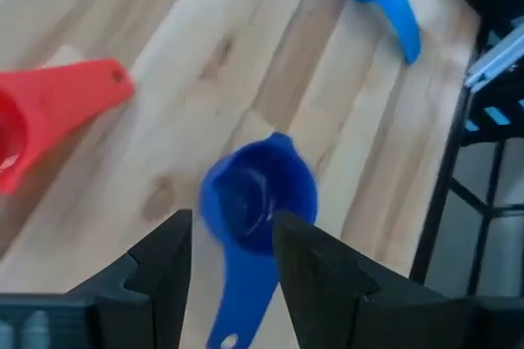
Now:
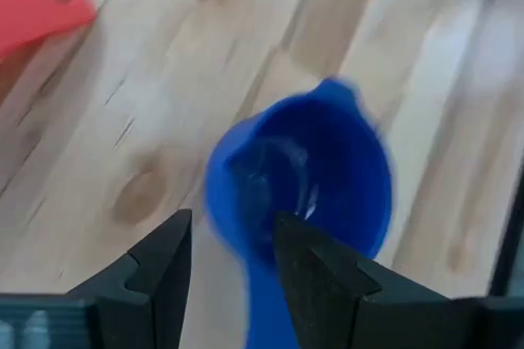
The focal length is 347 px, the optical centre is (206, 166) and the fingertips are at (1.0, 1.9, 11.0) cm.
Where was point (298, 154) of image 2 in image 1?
[261, 178]
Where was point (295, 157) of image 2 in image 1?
[259, 180]
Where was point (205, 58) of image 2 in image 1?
[202, 115]
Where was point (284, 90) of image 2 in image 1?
[252, 135]
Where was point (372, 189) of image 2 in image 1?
[305, 199]
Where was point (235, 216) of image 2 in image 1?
[219, 217]
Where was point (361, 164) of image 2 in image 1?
[298, 184]
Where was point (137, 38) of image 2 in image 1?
[159, 104]
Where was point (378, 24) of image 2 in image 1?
[319, 93]
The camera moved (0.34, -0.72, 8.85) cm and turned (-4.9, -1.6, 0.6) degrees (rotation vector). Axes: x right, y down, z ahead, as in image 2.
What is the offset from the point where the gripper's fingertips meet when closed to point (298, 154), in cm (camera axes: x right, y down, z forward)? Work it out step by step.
Match in image 1: (261, 178)
Lens distortion: small
Corrected for the turn = (261, 178) rotated by (4.9, 1.6, -0.6) degrees = (271, 148)
Disparity in x = 271 - 298 = -27 px
Pixels from centre = 271 - 206 = 65 px
Depth = (focal length * move right - pixels from centre * move ahead) / disparity = (347 * 0.34 - 65 * 8.85) / (-27) = (117.98 - 575.25) / (-27) = -457.27 / (-27) = 16.9 cm
Right of the camera = (x - centre x) * depth / focal length = (298 - 206) * 16.9 / 347 = 4.5 cm
Down from the camera = (y - centre y) * depth / focal length = (154 - 166) * 16.9 / 347 = -0.6 cm
From the fingertips = (right, down, depth) - fingertips = (4.5, -0.6, 16.9) - (1.0, 1.9, 11.0) = (3.5, -2.5, 5.9) cm
Between the fingers? no
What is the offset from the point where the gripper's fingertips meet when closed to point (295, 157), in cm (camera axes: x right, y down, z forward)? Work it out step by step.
Match in image 1: (259, 180)
Lens distortion: small
Corrected for the turn = (259, 180) rotated by (4.9, 1.6, -0.6) degrees = (269, 150)
Disparity in x = 269 - 295 = -26 px
Pixels from centre = 269 - 206 = 63 px
Depth = (focal length * move right - pixels from centre * move ahead) / disparity = (347 * 0.34 - 63 * 8.85) / (-26) = (117.98 - 557.55) / (-26) = -439.57 / (-26) = 16.9 cm
Right of the camera = (x - centre x) * depth / focal length = (295 - 206) * 16.9 / 347 = 4.3 cm
Down from the camera = (y - centre y) * depth / focal length = (157 - 166) * 16.9 / 347 = -0.4 cm
From the fingertips = (right, down, depth) - fingertips = (4.3, -0.4, 16.9) - (1.0, 1.9, 11.0) = (3.3, -2.3, 5.9) cm
Between the fingers? no
